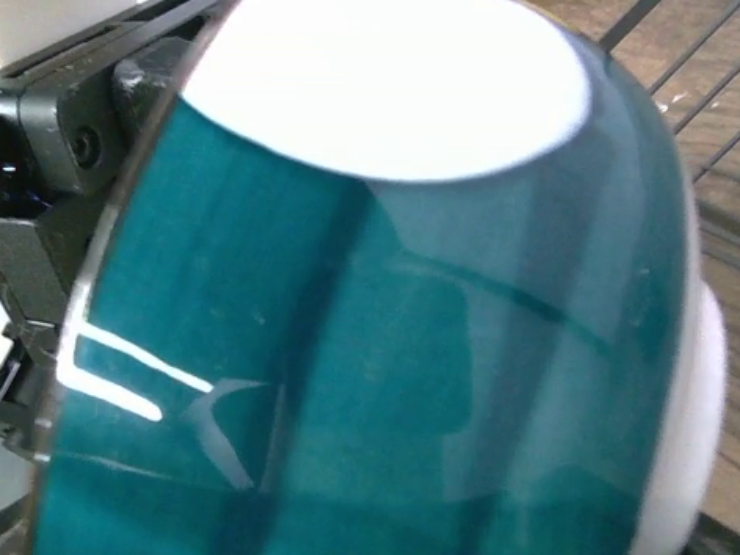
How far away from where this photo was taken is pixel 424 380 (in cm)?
5.0

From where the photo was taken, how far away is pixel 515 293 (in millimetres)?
53

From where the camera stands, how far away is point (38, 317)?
0.128 meters

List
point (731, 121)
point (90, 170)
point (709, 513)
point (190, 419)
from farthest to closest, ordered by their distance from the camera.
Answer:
point (731, 121) → point (709, 513) → point (90, 170) → point (190, 419)

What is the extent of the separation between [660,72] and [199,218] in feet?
1.423

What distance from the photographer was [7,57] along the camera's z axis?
12.4 centimetres

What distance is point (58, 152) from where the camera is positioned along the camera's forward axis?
0.108m

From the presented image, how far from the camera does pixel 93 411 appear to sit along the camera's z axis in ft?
0.161

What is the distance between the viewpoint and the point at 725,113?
14.28 inches

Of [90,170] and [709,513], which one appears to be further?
[709,513]

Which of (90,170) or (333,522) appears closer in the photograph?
(333,522)

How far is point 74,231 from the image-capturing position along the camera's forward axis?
0.120 meters

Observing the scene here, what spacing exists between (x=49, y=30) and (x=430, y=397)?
0.129m

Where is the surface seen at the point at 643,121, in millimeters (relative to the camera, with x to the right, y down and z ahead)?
(30, -17, 67)

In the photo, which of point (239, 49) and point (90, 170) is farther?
point (90, 170)

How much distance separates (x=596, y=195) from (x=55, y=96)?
9.1cm

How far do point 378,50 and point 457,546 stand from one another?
0.153 feet

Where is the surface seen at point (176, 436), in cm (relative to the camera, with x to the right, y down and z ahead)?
(-1.6, 1.3, 4.9)

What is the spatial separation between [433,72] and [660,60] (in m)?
0.419

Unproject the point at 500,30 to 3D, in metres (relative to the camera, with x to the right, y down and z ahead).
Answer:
(0.014, -0.027, 0.067)

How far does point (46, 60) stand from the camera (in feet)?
0.411

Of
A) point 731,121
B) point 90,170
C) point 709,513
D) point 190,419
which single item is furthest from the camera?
point 731,121
